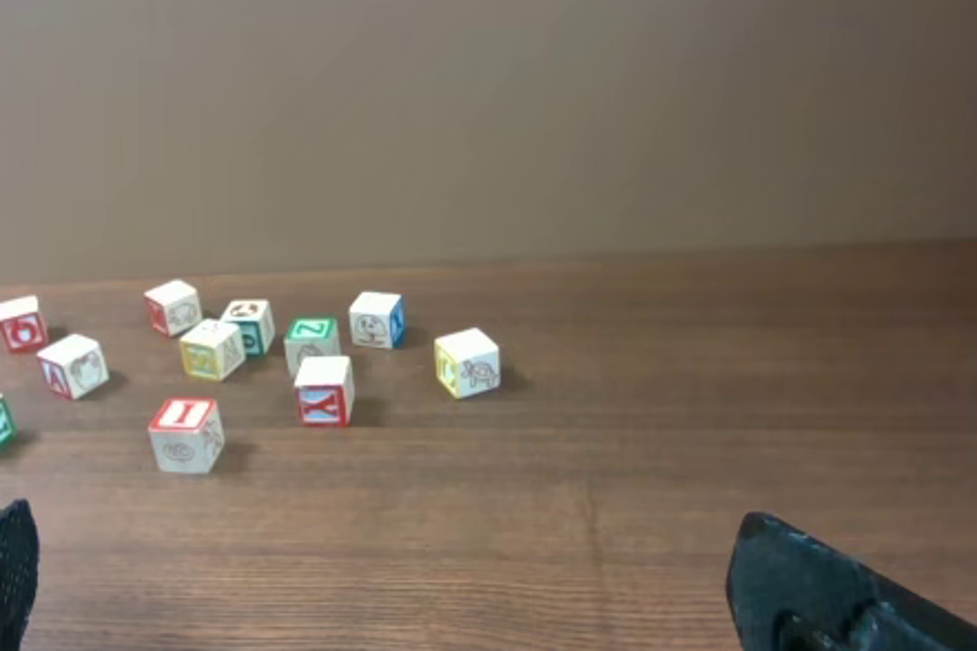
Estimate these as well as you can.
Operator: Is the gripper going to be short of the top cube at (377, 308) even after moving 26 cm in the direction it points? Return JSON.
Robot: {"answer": true}
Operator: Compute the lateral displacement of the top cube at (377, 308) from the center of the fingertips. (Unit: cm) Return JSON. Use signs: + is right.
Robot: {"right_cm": -0.6}
